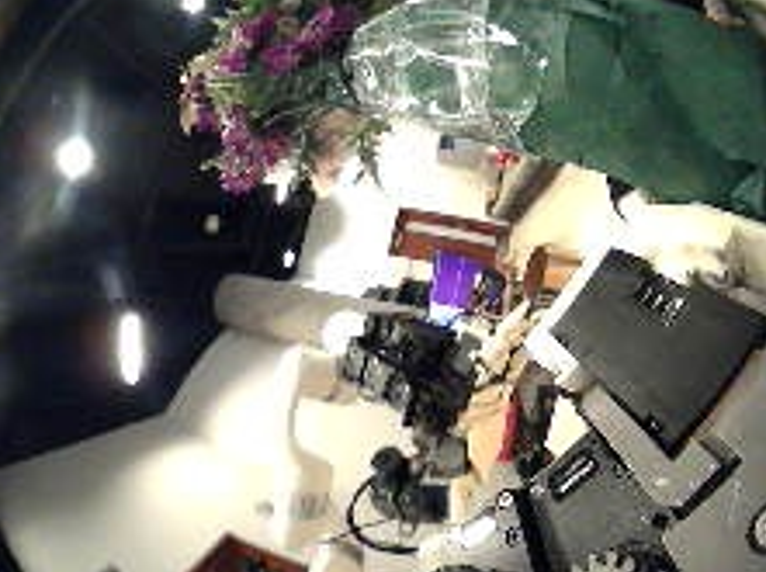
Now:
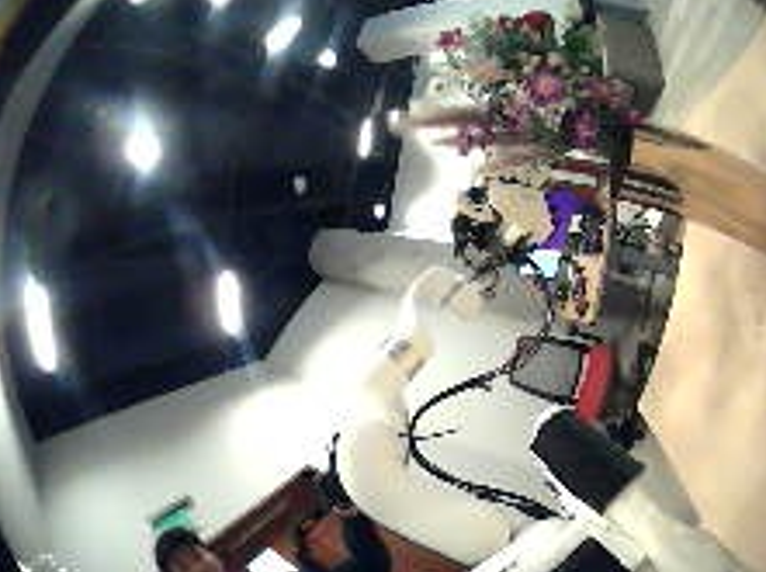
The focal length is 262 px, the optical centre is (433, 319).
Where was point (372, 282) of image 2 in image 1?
[278, 333]
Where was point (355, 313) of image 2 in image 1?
[261, 367]
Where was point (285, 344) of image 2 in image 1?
[187, 399]
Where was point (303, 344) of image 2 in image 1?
[206, 399]
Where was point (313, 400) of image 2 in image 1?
[224, 459]
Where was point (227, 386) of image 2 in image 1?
[127, 442]
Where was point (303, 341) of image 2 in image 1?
[206, 395]
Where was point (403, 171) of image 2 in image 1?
[315, 221]
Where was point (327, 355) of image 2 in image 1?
[233, 411]
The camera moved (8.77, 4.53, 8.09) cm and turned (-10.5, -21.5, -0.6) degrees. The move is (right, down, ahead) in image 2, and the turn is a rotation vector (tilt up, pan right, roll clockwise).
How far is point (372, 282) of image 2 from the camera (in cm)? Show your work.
Match in image 1: (278, 333)
Lens distortion: too large to triangulate
Depth by eye ≈ 257.0 cm
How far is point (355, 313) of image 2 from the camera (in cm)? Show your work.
Match in image 1: (261, 367)
Lens distortion: too large to triangulate
Depth by eye ≈ 266.2 cm
